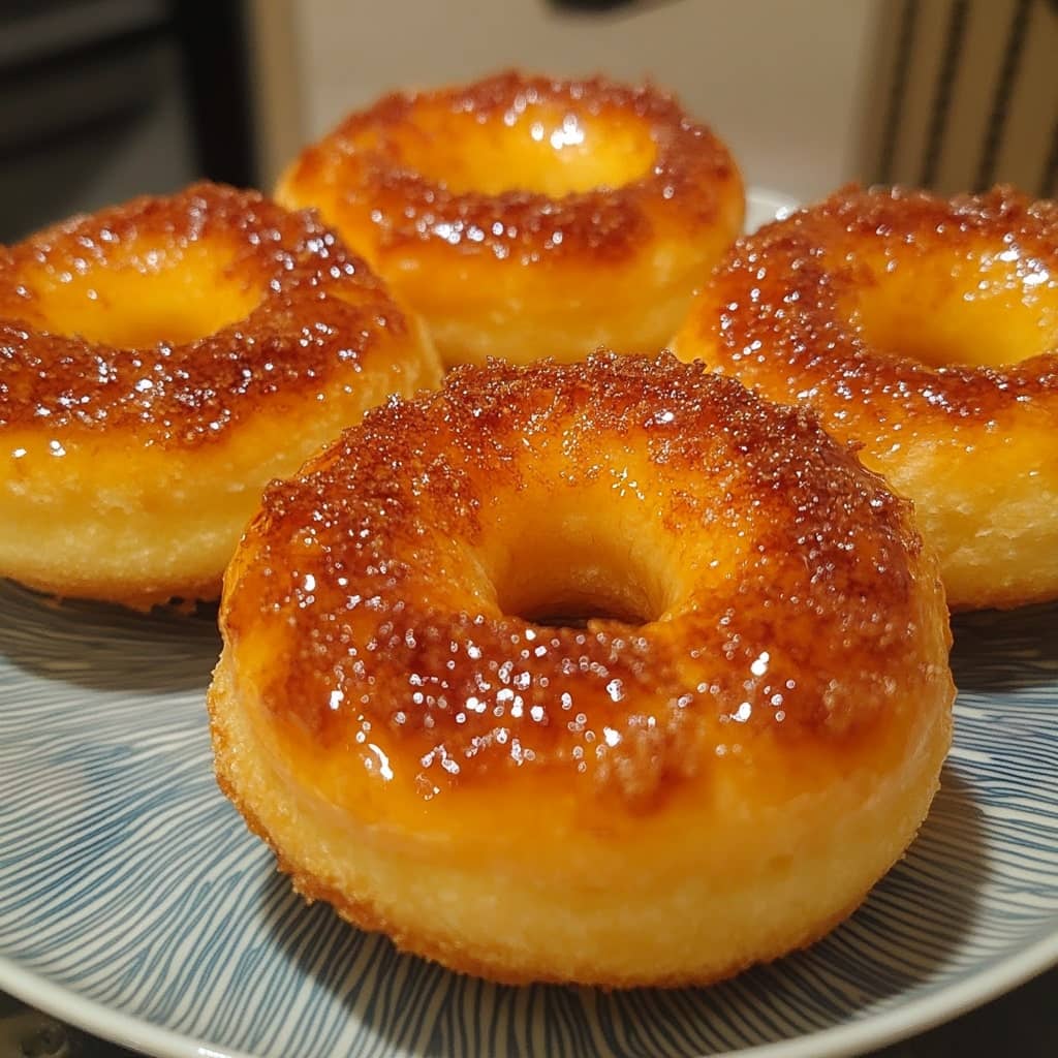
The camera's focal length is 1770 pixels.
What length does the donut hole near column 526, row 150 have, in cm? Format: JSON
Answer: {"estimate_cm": 4.9}
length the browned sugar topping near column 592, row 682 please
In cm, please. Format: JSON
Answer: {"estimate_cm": 7.8}
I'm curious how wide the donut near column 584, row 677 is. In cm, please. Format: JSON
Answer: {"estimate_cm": 8.1}
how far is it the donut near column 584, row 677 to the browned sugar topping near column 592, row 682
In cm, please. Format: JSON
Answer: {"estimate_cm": 0.1}
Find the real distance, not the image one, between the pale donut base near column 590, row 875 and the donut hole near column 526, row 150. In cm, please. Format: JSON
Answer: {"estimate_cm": 18.4}
